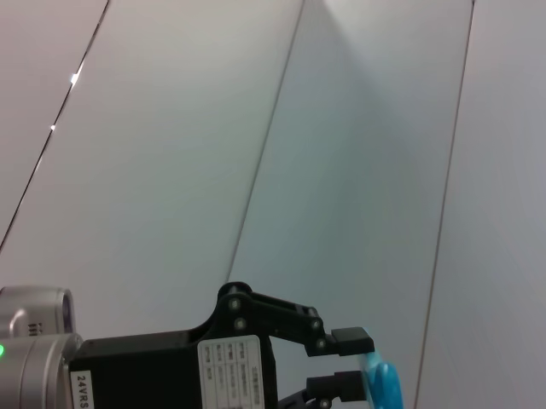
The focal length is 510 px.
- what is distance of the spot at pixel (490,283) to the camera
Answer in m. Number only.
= 0.598
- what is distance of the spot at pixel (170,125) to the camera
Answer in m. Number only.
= 0.921
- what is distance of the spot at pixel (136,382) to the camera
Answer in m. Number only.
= 0.232
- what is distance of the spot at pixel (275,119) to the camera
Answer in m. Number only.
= 1.036
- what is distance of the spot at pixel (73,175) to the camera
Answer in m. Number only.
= 0.812
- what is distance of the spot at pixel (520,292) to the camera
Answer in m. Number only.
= 0.568
